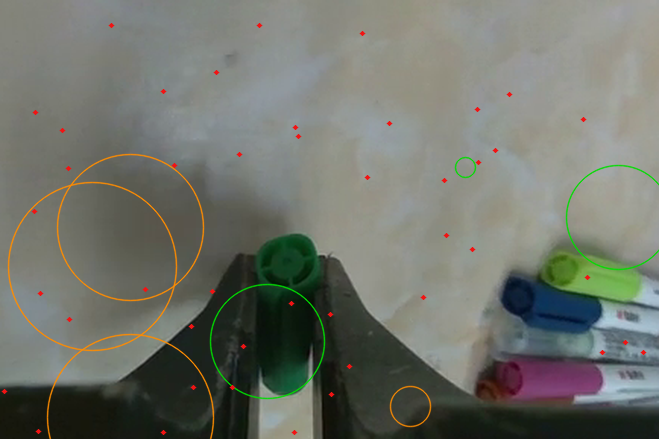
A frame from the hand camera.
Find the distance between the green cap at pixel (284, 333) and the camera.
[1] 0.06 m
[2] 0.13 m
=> [2]
